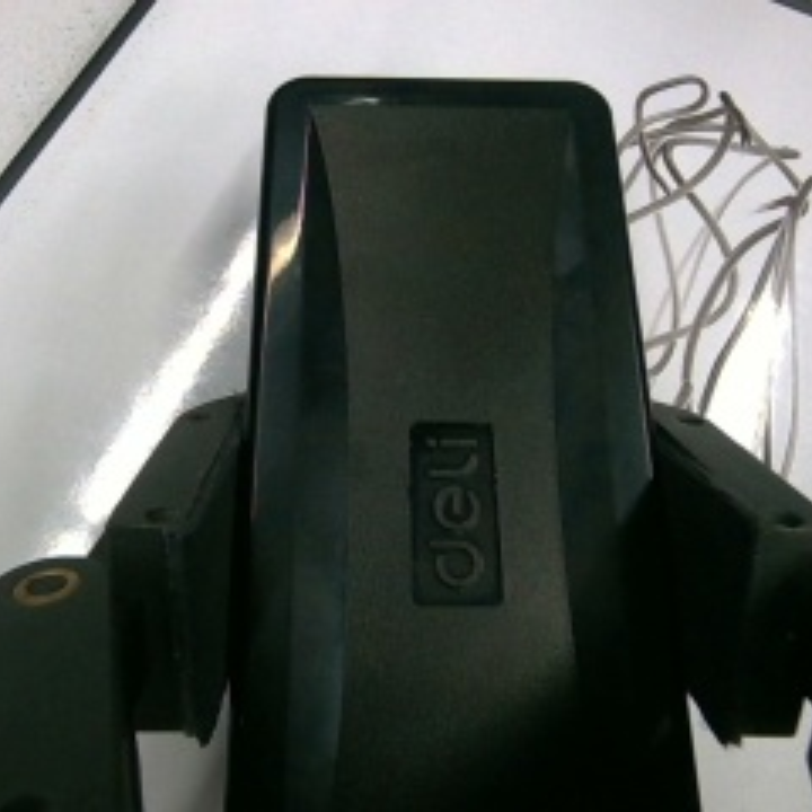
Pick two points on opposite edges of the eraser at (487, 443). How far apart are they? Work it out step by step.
True size ≈ 4.3 cm
Edge pixels: (252, 443), (647, 443)
Apparent size = 647 − 252 = 395 px
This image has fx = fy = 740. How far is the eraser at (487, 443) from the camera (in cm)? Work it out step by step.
Distance from the camera = focal length × true size ÷ apparent size = 740 × 4.3 ÷ 395 = 8.1 cm
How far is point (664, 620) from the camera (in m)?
0.075
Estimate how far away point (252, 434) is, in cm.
8.1
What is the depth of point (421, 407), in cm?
8.0
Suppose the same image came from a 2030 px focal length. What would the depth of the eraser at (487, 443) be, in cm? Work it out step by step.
Distance from the camera = focal length × true size ÷ apparent size = 2030 × 4.3 ÷ 395 = 22.1 cm
